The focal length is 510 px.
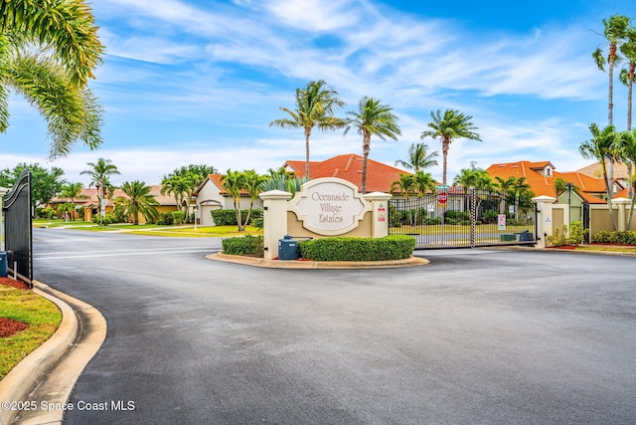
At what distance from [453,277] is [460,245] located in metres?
12.4

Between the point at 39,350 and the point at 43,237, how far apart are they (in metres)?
35.0

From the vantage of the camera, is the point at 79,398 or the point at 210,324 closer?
the point at 79,398

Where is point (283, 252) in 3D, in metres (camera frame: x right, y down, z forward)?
(-1.16, 1.35, 17.20)

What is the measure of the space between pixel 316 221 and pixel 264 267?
334 cm

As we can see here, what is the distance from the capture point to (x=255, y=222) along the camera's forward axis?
69.7ft

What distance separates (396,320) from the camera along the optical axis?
818 centimetres

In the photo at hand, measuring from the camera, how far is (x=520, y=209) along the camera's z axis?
116 ft

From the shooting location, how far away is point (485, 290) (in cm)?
1136

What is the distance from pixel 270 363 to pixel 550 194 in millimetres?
54532

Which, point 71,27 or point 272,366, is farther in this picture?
point 71,27

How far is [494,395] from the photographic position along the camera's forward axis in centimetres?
493

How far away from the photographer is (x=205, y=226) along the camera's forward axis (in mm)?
54938

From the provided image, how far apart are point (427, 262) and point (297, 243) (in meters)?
4.55

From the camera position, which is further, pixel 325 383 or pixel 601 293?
pixel 601 293

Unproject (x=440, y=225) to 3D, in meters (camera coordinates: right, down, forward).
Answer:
(10.26, 1.08, 42.47)

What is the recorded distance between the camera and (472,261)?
59.3 ft

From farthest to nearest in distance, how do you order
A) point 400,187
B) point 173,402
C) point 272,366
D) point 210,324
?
point 400,187 > point 210,324 > point 272,366 > point 173,402

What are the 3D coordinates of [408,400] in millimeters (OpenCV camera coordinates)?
(860, 1777, 4805)

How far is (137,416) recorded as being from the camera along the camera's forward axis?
4.50 meters

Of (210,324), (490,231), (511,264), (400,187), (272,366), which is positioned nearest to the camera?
(272,366)

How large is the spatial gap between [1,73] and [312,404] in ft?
29.2

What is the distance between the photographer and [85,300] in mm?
10344
